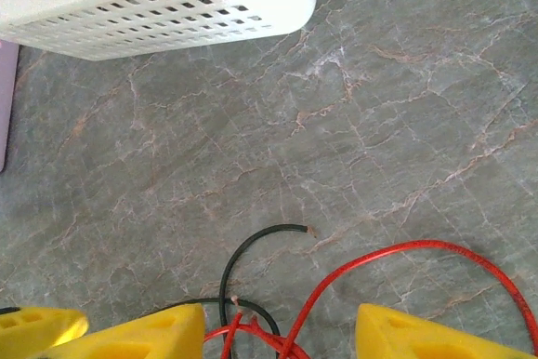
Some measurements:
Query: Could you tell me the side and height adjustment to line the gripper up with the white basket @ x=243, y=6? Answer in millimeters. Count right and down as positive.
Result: -17, -74
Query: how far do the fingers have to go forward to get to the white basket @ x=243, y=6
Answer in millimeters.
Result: 123
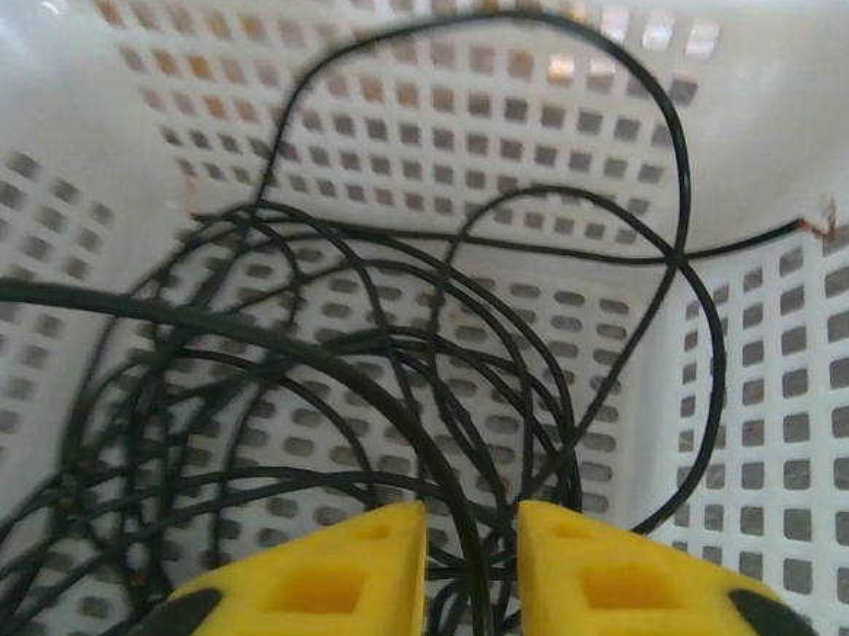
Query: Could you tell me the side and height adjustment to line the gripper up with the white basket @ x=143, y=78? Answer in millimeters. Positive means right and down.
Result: -100, -62
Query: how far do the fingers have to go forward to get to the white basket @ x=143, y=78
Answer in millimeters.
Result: 117
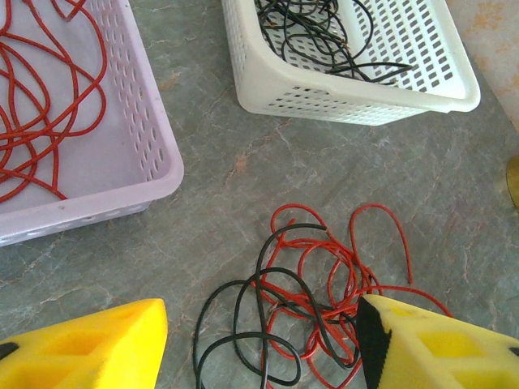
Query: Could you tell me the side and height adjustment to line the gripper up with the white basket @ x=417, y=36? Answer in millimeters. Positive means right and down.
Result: 182, -79
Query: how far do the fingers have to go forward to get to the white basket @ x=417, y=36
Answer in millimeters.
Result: 347
